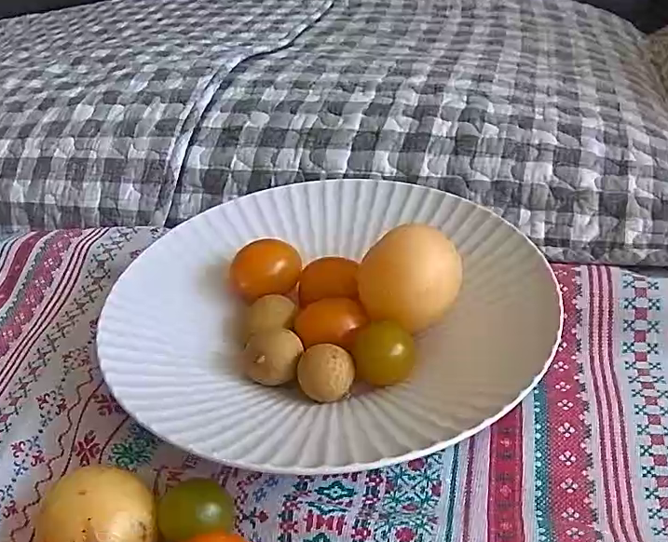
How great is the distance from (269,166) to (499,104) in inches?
6.05

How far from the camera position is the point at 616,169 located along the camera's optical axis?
15.07 inches

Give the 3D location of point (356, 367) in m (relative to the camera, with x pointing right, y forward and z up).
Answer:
(0.010, 0.301, -0.042)

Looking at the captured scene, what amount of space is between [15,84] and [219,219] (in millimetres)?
316

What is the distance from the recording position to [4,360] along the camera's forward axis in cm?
35.3

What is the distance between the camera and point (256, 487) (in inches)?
10.38

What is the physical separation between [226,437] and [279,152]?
223mm

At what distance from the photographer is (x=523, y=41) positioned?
1.969 ft

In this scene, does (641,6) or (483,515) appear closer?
(483,515)

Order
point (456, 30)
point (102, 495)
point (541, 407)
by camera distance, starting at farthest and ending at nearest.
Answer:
point (456, 30)
point (541, 407)
point (102, 495)

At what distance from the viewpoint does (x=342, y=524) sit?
0.802 ft

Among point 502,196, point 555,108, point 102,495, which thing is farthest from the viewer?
point 555,108

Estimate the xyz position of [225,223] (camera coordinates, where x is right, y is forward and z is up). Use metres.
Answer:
(-0.060, 0.382, 0.027)

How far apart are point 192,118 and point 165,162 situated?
0.123 feet

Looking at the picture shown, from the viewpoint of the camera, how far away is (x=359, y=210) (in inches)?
15.27

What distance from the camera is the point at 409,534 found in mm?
237

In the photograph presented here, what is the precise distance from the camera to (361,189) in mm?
394

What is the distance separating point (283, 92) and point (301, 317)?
21.6 cm

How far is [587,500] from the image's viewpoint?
0.818 ft

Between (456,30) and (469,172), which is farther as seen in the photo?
(456,30)

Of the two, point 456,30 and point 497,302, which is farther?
point 456,30

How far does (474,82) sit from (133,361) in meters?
0.31

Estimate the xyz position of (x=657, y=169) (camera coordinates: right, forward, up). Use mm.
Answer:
(189, 376, 66)
